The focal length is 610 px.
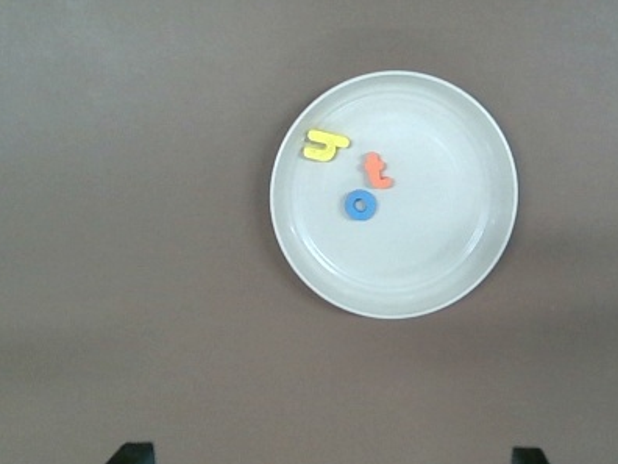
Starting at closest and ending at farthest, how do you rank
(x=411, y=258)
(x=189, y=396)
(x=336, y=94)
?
(x=336, y=94) → (x=411, y=258) → (x=189, y=396)

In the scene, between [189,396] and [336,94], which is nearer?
[336,94]

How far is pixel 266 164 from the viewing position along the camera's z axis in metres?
0.501

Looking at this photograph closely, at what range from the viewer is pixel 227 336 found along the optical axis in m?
0.529

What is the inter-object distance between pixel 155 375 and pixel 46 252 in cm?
13.7

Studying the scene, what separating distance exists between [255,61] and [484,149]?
0.642 feet

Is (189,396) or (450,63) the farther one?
(189,396)

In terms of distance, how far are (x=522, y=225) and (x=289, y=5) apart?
261 mm

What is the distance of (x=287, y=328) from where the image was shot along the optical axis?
0.526 metres

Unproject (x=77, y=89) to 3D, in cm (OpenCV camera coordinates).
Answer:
(-18.1, -11.2, 49.8)

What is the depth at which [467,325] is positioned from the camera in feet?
1.696

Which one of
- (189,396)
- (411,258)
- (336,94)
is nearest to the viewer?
(336,94)

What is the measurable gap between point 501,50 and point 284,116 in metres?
0.183

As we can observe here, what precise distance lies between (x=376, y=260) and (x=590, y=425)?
255 mm

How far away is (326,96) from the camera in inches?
18.26

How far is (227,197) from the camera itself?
0.508m

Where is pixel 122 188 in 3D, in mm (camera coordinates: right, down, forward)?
(-150, -35, 510)

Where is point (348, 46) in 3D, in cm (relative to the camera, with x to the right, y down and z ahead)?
(3.2, -14.8, 48.1)

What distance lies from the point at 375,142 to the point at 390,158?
0.059 feet

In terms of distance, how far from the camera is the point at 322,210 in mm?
500

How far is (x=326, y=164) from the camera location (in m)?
0.493

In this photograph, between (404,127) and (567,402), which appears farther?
(567,402)

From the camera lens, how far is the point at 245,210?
509 millimetres
